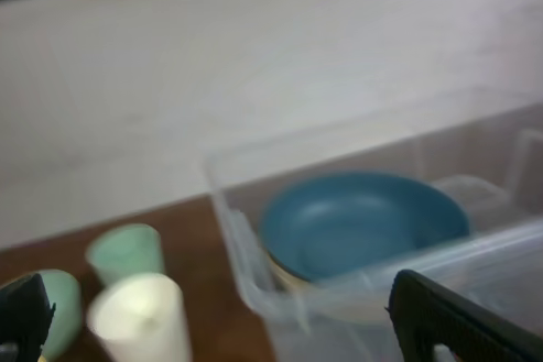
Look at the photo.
[INFO] gripper lateral delta to the blue bowl at column 350, row 219: 15.7 cm right.
[INFO] forward gap from the jaw tips along the gripper's pointing direction to the blue bowl at column 350, row 219: 29.4 cm.
